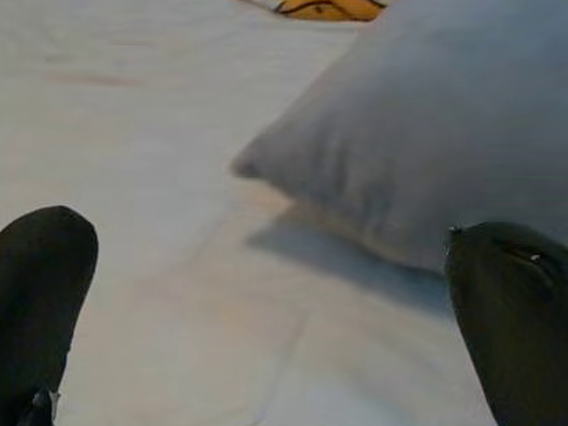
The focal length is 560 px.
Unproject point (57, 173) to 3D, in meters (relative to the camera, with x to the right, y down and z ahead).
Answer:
(-0.211, -0.037, 0.508)

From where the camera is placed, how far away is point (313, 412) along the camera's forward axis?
1.016 feet

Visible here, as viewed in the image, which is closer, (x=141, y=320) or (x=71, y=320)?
(x=71, y=320)

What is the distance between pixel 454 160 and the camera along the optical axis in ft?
0.99

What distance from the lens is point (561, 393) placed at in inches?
2.93

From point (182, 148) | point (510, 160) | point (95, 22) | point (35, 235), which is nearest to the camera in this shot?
point (35, 235)

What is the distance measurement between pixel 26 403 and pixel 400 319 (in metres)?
0.30

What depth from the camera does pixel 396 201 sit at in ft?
1.03

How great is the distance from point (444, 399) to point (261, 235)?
0.17 meters

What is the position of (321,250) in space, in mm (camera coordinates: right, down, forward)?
(26, 26, 401)

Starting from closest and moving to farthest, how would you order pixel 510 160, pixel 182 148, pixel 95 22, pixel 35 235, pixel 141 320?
1. pixel 35 235
2. pixel 510 160
3. pixel 141 320
4. pixel 182 148
5. pixel 95 22

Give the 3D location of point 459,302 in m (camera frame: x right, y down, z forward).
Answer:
(0.030, 0.016, 0.102)

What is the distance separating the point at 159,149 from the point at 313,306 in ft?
0.81

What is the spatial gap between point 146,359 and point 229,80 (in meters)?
0.39

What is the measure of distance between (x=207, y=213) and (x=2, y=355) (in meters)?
0.38

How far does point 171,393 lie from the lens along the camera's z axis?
12.55 inches

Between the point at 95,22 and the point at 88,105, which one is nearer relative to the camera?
the point at 88,105

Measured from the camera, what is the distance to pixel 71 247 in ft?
0.29

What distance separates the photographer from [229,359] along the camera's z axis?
0.34 m

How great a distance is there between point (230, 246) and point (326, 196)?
0.11m

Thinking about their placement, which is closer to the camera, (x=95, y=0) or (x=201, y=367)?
(x=201, y=367)

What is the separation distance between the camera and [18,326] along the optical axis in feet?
0.22

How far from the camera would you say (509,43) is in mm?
325
